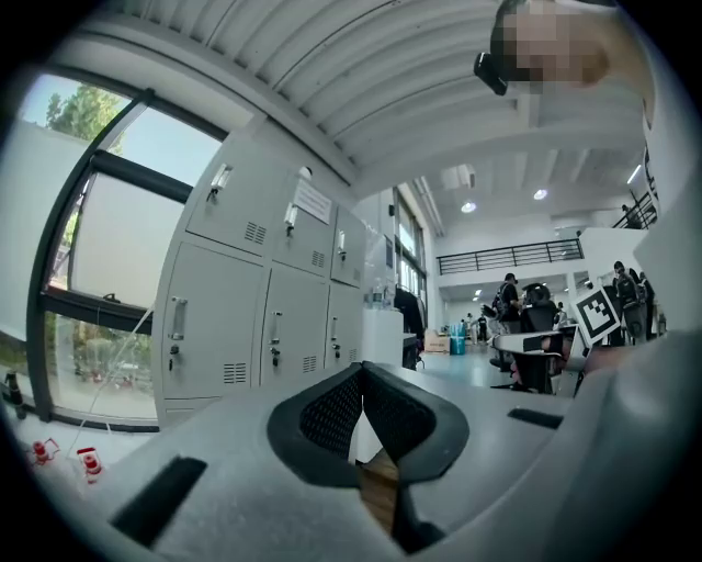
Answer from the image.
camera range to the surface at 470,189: 4.08 meters
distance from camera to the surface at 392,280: 2.42 meters
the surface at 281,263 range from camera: 0.58 meters
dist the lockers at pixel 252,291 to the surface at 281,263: 0.15 meters
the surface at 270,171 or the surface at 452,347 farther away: the surface at 452,347
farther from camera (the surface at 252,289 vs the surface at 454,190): the surface at 454,190
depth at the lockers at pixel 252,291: 0.48 meters
